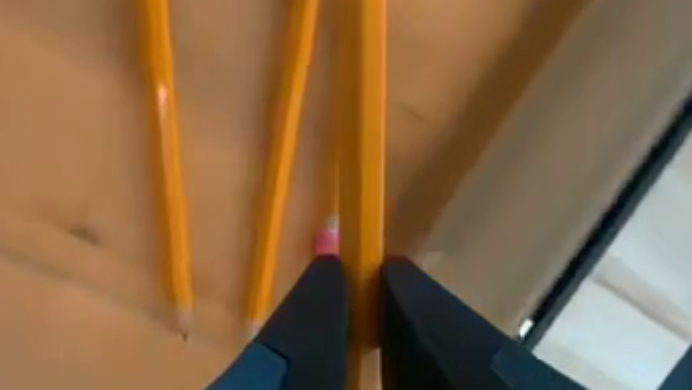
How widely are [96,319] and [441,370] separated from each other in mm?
163

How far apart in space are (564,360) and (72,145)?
8.73 inches

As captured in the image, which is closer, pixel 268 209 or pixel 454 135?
pixel 268 209

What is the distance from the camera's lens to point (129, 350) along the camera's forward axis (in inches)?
8.38

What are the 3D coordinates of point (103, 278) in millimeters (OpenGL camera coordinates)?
(-75, -26, -201)

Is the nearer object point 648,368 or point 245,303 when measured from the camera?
point 245,303

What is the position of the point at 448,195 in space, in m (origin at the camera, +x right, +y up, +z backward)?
(0.036, 0.000, -0.242)

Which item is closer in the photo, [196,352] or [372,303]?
[372,303]

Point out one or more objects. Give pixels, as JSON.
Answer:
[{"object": "pencil", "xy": [368, 31]}]

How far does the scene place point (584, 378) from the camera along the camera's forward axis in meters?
0.31

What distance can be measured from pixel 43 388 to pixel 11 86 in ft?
0.32

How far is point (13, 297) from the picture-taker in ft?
0.63

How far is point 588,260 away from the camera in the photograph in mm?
284

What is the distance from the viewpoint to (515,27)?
0.23m

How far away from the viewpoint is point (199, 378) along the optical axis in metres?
0.23

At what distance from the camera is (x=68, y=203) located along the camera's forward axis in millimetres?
188

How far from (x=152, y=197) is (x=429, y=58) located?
0.330 feet

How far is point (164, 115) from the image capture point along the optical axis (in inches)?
7.46
